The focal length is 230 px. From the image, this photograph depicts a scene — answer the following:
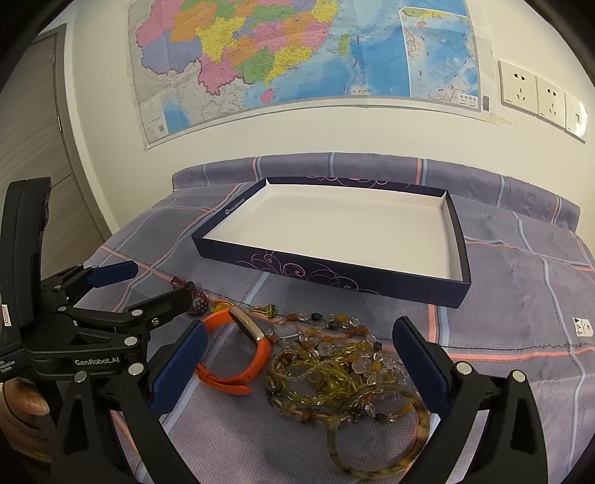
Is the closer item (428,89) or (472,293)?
(472,293)

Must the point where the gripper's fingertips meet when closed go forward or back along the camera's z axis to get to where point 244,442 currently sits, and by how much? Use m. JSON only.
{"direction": "back", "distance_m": 0.023}

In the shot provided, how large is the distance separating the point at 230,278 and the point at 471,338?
0.23 m

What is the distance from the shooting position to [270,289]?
0.21 m

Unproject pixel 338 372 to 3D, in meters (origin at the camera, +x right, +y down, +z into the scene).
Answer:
(0.025, 0.070, 0.126)

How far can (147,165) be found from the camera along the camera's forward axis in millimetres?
639

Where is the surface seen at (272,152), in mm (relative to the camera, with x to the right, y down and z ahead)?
(-58, -227, 457)

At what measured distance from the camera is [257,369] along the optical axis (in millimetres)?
138

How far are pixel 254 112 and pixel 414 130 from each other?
0.32 m

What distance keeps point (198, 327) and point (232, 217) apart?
24.4 cm

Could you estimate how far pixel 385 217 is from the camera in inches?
10.87

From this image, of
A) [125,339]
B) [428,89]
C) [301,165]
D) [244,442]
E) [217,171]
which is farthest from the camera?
[217,171]

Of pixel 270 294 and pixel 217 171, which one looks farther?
pixel 217 171

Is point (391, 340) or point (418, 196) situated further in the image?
point (418, 196)

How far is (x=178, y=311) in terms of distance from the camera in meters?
0.14

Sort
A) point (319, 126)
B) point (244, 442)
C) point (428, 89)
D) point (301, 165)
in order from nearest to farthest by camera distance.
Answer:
point (244, 442) → point (428, 89) → point (319, 126) → point (301, 165)

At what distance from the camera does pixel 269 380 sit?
0.451ft

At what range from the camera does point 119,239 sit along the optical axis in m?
0.36

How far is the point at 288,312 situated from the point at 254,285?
0.170 feet

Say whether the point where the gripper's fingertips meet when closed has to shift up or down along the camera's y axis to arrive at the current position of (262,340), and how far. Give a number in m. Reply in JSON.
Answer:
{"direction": "down", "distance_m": 0.021}

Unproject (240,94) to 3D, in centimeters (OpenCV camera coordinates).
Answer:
(-12.7, -35.1, 39.0)

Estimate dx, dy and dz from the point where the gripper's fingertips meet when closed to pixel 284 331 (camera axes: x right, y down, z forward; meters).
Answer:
(-0.013, 0.022, 0.044)

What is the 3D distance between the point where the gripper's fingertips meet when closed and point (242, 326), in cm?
5.5

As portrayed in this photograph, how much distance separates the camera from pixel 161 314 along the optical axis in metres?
0.12

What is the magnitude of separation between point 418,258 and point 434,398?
0.574ft

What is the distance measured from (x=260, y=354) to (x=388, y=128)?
1.305 feet

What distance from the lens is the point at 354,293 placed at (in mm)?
195
